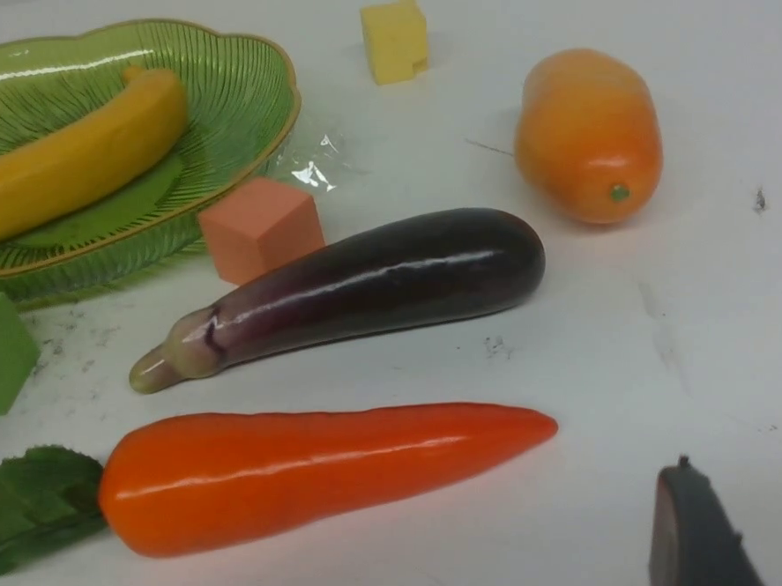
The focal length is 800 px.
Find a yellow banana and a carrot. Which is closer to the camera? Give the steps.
Yellow banana: at (41, 181), depth ≈ 36.7 cm
Carrot: at (218, 478), depth ≈ 24.7 cm
Compare the depths: 24.7 < 36.7
Answer: carrot
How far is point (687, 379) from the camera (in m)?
0.303
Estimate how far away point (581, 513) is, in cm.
26.3
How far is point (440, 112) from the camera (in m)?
0.466
